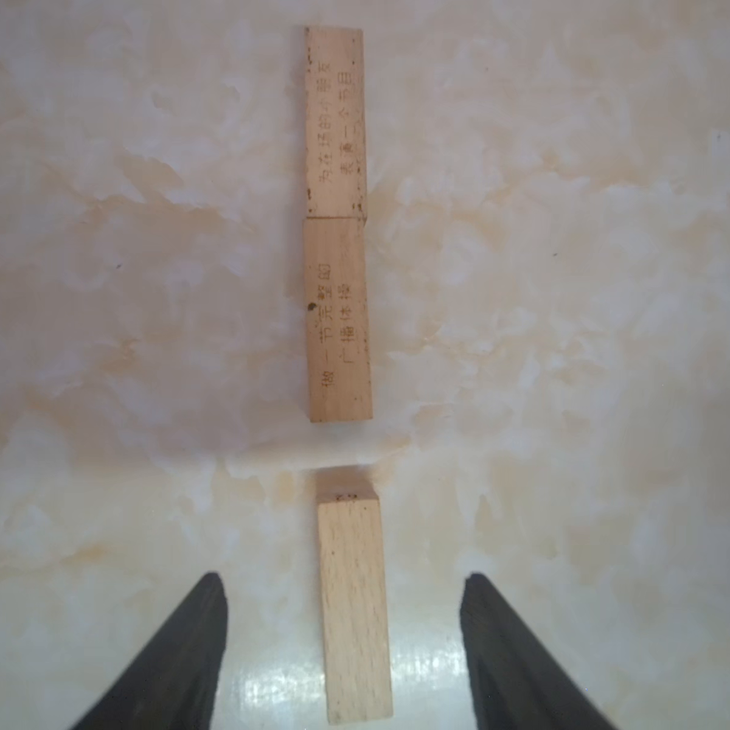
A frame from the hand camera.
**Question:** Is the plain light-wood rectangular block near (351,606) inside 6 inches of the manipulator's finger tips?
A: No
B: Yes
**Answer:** B

